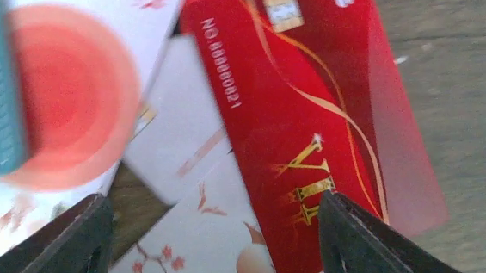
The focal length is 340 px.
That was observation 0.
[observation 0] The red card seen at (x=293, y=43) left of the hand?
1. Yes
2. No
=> 2
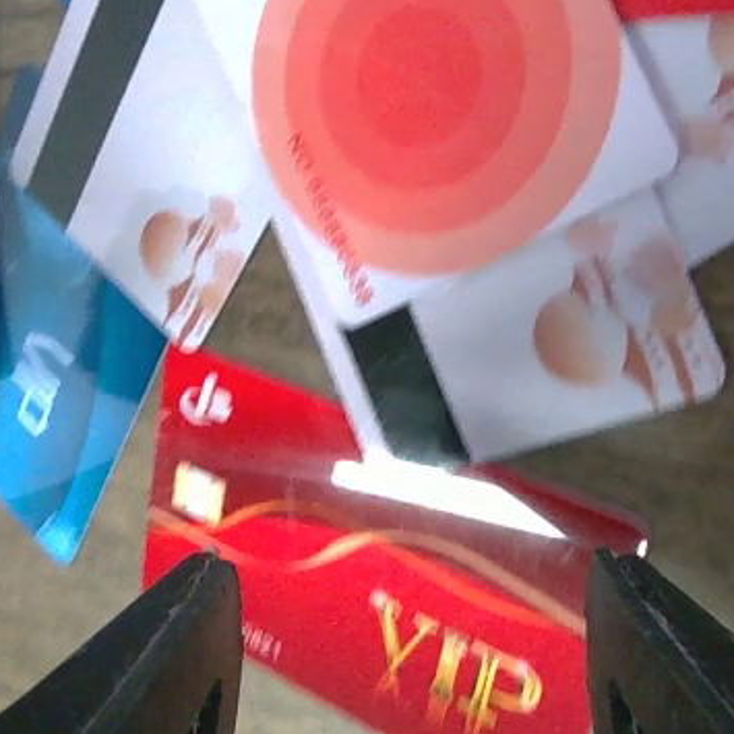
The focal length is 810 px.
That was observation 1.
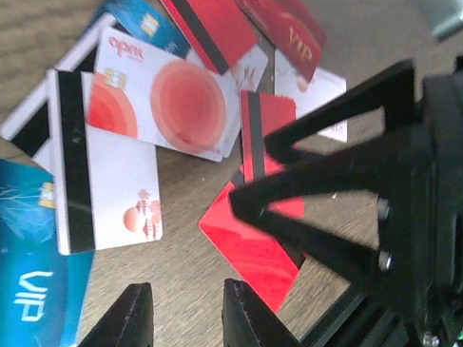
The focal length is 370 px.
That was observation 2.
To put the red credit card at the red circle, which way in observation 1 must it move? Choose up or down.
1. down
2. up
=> 2
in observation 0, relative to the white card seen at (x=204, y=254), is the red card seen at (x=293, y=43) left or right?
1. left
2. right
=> 2
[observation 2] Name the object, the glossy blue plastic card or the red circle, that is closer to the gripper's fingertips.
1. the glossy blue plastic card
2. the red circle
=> 1
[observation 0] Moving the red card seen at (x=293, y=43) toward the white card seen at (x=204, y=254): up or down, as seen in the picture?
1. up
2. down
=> 2
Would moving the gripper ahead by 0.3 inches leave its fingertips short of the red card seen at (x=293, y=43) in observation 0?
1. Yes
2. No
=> 1
